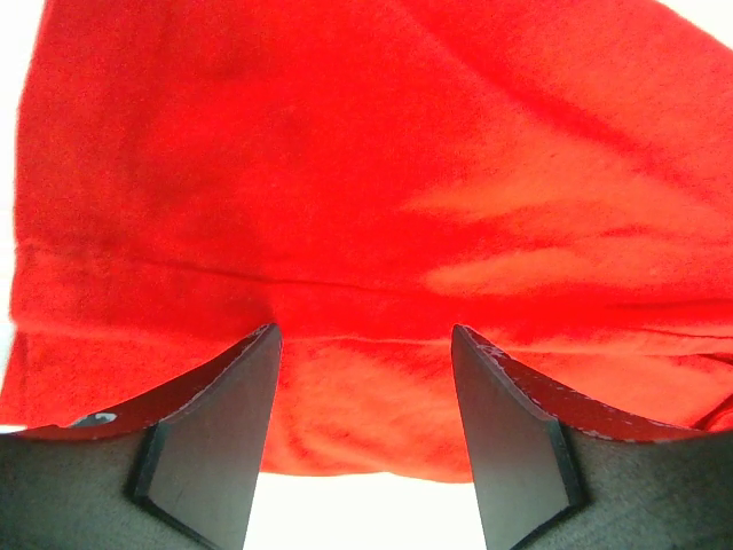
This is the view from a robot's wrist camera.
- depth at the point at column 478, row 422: 11.4 cm
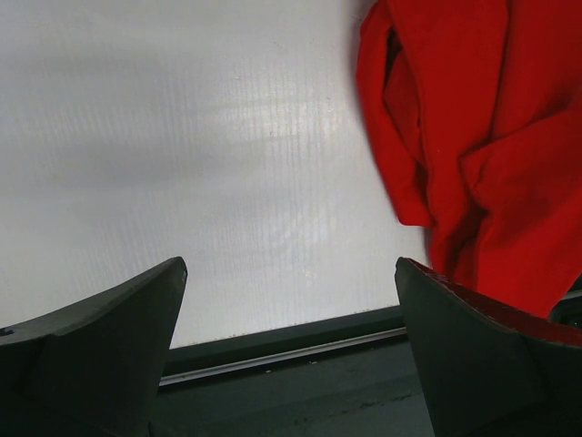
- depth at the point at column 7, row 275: 22.9 cm
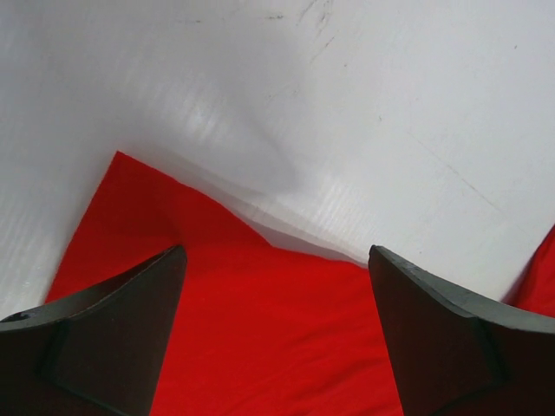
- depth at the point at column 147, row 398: 10.9 cm
